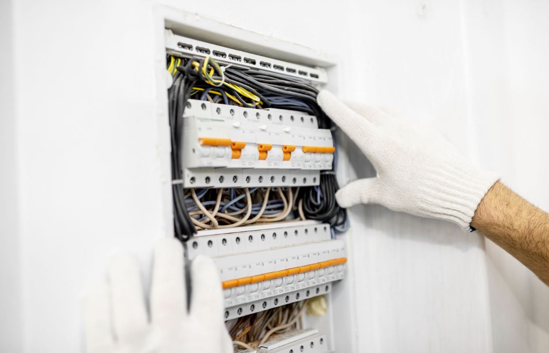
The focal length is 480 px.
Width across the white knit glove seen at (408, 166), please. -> It's about 106 millimetres across.
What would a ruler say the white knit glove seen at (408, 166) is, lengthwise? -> Best guess, 231 millimetres.
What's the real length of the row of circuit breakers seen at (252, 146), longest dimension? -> Roughly 175 millimetres at its longest.
